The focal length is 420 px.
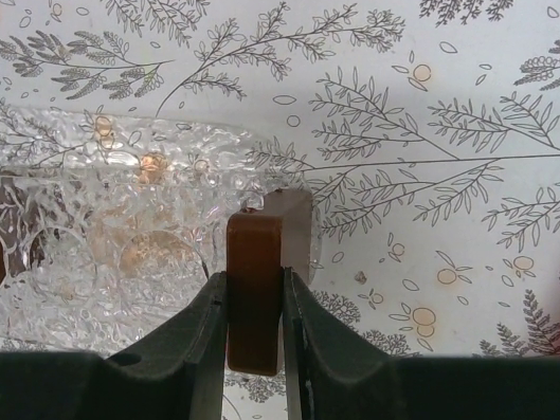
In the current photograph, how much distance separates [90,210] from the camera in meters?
0.226

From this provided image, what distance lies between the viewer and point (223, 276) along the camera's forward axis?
13.9 cm

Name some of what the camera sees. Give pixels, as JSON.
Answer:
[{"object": "small clear plastic tray", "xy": [124, 220]}]

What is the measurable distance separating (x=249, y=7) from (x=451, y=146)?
0.116m

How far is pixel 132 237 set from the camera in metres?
0.223

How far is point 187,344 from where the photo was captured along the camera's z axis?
83mm

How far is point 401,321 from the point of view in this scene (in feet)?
0.706

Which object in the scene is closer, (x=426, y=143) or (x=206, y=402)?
(x=206, y=402)

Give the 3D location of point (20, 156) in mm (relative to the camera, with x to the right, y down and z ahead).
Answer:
(-162, -34, 252)

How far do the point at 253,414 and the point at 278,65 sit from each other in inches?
7.91

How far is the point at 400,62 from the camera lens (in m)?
0.193

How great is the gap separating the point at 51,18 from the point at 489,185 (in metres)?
0.246

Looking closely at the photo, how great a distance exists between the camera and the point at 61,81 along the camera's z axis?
236 millimetres

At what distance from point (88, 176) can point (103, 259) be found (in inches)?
1.96

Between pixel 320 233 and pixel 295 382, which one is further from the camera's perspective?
pixel 320 233

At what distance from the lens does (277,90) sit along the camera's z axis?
20.8 centimetres

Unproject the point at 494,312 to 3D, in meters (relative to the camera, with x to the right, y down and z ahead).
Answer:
(0.105, 0.050, 0.204)

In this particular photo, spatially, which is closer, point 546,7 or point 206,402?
point 206,402
